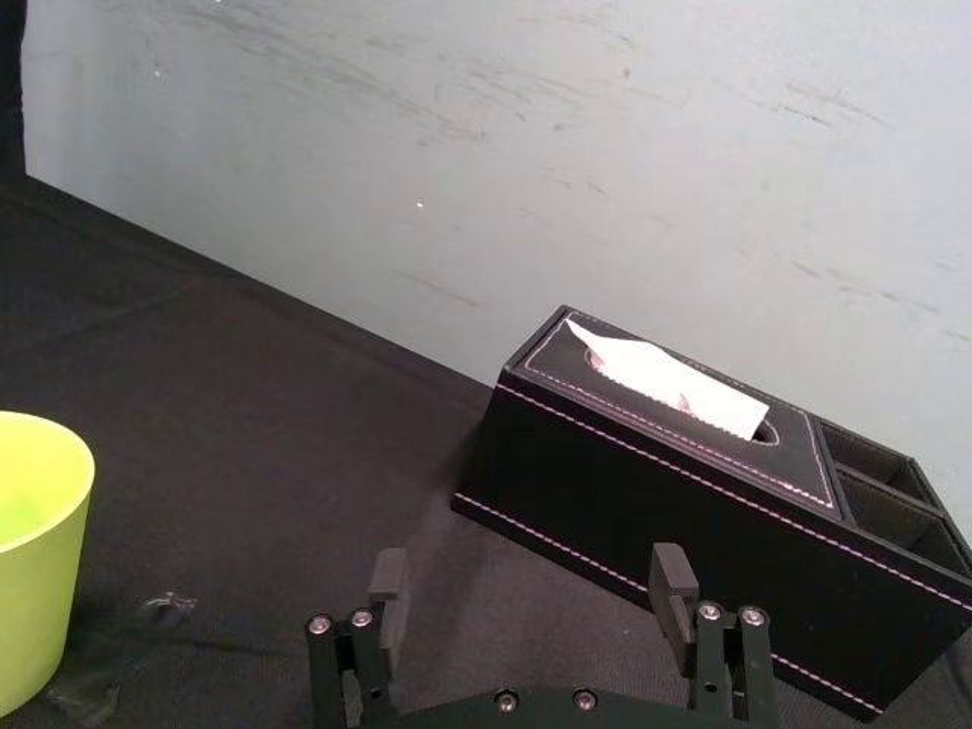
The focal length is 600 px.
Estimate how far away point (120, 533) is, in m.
0.26
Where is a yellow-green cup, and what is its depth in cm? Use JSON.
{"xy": [31, 549], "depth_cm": 15.5}
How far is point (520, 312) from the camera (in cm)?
72.5
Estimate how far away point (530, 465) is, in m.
0.31
